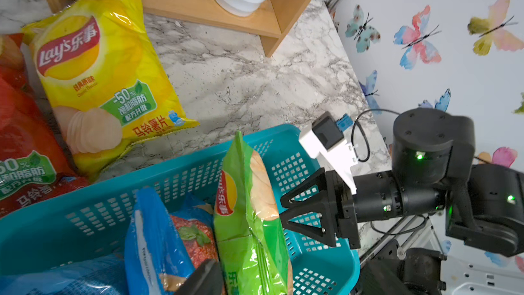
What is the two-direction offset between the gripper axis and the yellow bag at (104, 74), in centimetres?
left: 20.7 cm and up: 4.8 cm

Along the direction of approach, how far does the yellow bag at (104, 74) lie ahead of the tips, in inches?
approximately 7.3 in

